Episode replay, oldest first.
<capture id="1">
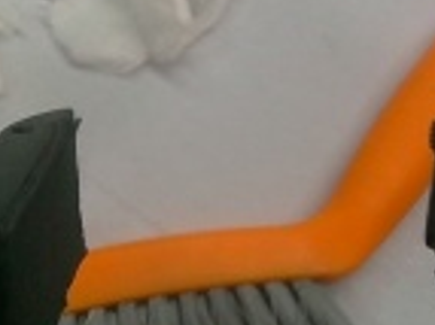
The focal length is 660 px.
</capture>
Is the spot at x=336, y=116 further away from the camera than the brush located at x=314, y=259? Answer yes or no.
Yes
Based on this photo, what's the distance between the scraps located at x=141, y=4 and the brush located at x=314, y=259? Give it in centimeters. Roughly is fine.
About 10cm
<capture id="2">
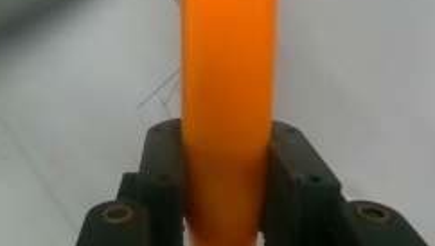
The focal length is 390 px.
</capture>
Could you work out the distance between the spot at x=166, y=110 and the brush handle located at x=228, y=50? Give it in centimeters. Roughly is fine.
About 9cm
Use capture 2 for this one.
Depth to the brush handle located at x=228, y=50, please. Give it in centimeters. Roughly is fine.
About 9cm
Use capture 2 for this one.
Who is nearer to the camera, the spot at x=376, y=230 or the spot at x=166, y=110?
The spot at x=376, y=230
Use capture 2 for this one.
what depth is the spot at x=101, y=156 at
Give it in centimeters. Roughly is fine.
About 17cm
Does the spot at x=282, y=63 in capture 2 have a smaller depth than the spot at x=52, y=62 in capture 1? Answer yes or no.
Yes
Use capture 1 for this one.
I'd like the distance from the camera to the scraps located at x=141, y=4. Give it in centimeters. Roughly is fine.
About 22cm
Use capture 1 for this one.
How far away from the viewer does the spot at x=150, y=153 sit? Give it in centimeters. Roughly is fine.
About 21cm
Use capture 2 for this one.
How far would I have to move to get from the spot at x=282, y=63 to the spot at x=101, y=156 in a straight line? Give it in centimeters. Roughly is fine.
About 9cm
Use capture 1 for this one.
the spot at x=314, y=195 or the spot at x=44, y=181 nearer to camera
The spot at x=44, y=181
